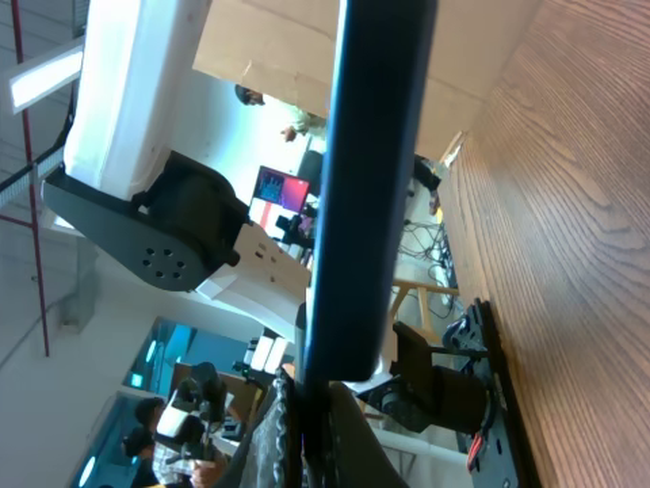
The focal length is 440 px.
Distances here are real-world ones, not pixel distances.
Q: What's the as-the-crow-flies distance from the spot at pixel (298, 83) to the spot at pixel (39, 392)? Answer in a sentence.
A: From the spot at pixel (298, 83) to the spot at pixel (39, 392) it is 4482 millimeters.
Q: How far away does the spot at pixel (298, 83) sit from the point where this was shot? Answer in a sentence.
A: The estimated depth of the spot at pixel (298, 83) from the camera is 819 millimeters.
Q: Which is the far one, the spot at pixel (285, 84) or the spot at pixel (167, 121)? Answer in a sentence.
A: Comparing how far the spot at pixel (285, 84) and the spot at pixel (167, 121) are from the camera, the farther is the spot at pixel (285, 84).
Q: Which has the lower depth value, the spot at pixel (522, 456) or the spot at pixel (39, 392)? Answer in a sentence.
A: From the camera's viewpoint, the closer of the spot at pixel (522, 456) and the spot at pixel (39, 392) is the spot at pixel (522, 456).
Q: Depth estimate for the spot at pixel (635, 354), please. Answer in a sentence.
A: The depth at the spot at pixel (635, 354) is 338 millimeters.
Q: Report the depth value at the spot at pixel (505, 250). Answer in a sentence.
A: The spot at pixel (505, 250) appears at a camera distance of 566 millimeters.
